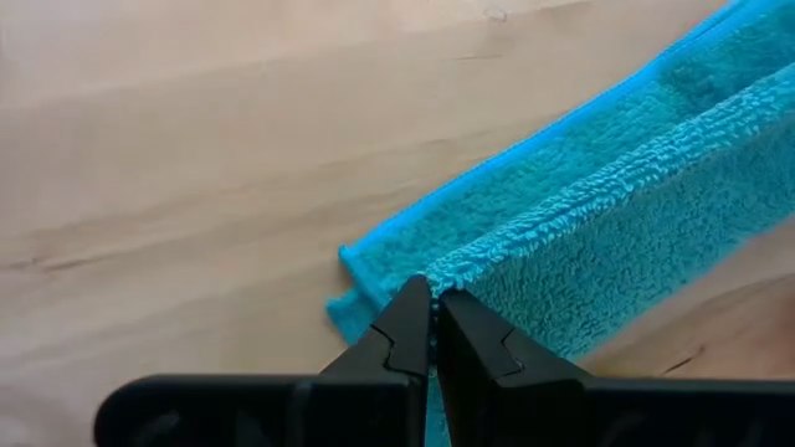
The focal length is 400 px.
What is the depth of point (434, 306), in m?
0.09
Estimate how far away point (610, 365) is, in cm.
15.3
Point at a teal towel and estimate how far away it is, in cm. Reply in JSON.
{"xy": [575, 229], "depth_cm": 13.8}
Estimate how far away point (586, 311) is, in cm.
14.9
